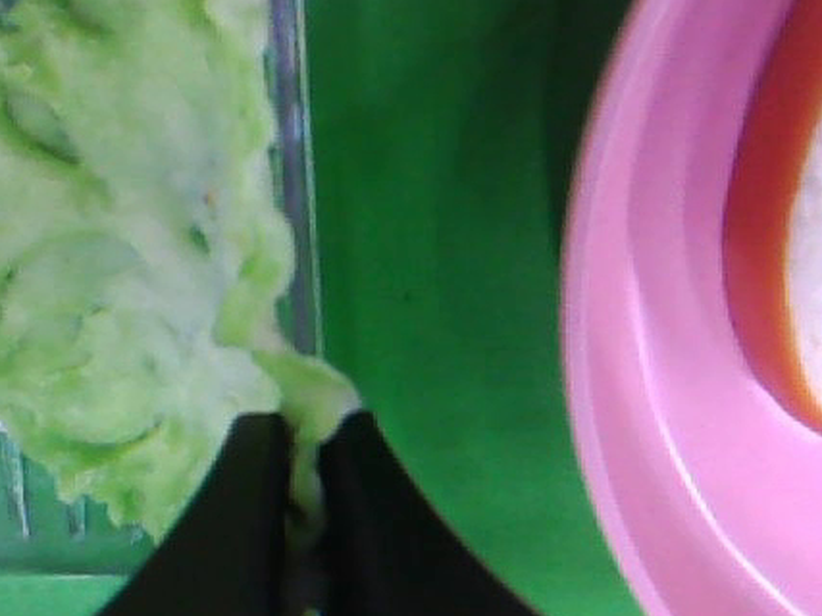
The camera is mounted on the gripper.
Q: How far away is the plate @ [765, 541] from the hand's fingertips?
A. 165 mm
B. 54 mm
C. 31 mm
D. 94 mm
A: D. 94 mm
